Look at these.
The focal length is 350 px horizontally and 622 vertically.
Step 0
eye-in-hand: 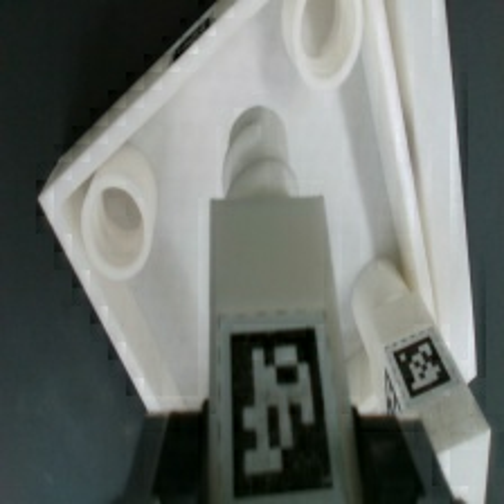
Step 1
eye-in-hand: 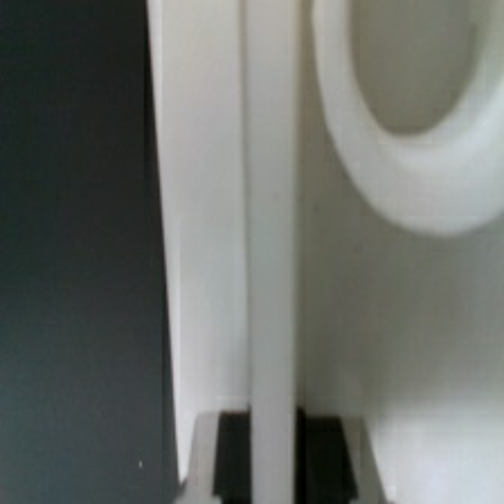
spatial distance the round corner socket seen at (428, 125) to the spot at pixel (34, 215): 5 in
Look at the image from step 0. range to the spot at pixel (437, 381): 7 in
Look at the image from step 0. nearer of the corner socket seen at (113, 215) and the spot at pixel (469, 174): The corner socket seen at (113, 215)
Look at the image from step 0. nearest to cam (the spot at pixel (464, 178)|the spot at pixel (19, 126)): The spot at pixel (19, 126)
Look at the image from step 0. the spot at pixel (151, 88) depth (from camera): 6 in
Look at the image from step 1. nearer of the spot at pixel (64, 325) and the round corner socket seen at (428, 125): The round corner socket seen at (428, 125)
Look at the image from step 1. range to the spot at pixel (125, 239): 5 in
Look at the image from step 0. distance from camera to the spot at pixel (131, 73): 7 in
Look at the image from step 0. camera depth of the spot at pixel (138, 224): 8 in
